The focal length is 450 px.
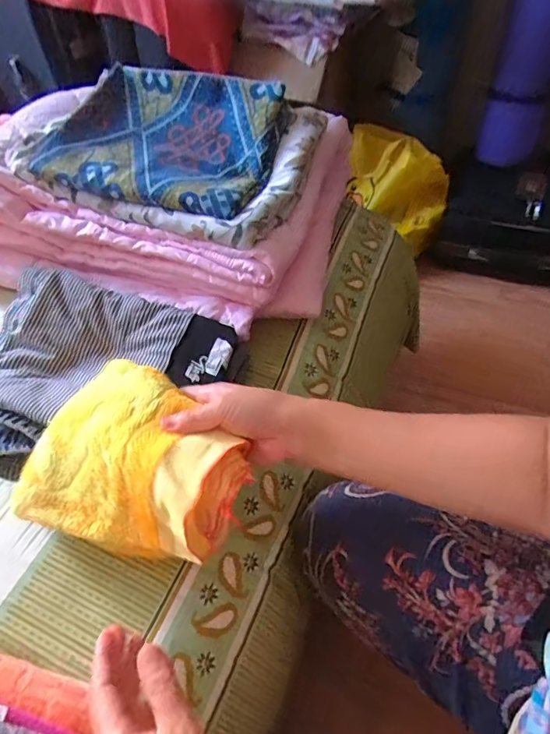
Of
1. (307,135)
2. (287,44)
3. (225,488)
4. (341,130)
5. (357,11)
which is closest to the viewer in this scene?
(225,488)

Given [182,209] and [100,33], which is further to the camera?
[100,33]

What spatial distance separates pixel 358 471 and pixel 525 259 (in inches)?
45.76

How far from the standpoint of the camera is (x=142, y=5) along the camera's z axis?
105.5cm

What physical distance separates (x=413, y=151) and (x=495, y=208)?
0.263m

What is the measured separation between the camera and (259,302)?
59.1 cm

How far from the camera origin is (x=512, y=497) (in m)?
0.365

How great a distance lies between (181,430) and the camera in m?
0.383

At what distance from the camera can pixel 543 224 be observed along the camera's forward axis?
1.215m

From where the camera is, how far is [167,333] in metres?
0.554

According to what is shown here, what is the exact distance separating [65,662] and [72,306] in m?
0.379

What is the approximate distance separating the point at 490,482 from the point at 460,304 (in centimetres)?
103.4

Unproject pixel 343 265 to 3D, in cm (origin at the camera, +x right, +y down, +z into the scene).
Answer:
(10.5, -15.7, 70.0)

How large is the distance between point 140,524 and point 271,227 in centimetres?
38.8

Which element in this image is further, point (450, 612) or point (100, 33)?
point (100, 33)

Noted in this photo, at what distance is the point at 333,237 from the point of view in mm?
687

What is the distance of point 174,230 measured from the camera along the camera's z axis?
0.578 m

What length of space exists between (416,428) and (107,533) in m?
0.286

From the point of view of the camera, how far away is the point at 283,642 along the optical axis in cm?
49.4

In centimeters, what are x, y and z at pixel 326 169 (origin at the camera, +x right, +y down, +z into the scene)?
(7.6, -29.2, 67.2)

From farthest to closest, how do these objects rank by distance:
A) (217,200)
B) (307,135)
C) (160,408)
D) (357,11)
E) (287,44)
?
(287,44) → (357,11) → (307,135) → (217,200) → (160,408)

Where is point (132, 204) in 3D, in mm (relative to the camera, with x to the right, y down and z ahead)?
(-183, -208, 581)

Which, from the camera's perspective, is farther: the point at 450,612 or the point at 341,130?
the point at 341,130
